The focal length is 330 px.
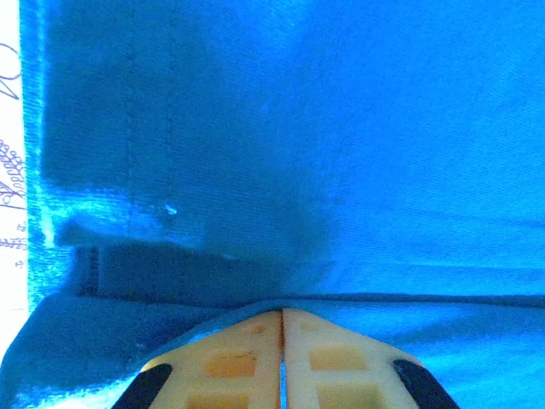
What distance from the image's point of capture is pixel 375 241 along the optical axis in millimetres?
92

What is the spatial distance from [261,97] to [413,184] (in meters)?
0.048

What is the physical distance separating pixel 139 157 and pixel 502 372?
14.6cm

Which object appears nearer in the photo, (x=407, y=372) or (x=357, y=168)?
(x=407, y=372)

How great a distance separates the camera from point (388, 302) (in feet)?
0.338

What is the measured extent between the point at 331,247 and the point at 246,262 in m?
0.023

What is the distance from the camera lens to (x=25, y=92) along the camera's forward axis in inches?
2.44

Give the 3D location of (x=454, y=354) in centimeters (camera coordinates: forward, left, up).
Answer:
(11.2, -6.1, -5.1)

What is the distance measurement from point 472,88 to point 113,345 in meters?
0.108

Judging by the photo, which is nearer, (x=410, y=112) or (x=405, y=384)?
(x=405, y=384)

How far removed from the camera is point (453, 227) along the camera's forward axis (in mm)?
99

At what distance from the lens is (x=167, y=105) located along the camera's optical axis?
67 mm

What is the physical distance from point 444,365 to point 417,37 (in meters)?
0.104

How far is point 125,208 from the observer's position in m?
0.071

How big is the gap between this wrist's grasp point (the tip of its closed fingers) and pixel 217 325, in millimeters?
19

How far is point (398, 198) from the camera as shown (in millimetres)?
90

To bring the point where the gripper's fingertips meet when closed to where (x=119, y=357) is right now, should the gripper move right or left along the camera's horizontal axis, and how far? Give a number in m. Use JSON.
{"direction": "left", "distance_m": 0.037}

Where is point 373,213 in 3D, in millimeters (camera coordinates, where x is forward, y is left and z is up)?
(89, -26, -2)

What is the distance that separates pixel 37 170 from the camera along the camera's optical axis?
0.067m

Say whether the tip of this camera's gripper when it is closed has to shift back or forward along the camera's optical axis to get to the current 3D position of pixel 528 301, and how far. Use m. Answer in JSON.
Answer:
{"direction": "forward", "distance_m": 0.025}

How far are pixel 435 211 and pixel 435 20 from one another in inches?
1.94

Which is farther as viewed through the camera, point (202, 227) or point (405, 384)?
point (202, 227)

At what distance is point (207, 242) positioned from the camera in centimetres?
7.9

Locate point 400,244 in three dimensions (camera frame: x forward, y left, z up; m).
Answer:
(0.095, -0.036, -0.011)

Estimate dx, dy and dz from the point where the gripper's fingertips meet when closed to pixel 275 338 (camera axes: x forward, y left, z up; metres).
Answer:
(-0.019, 0.002, 0.004)
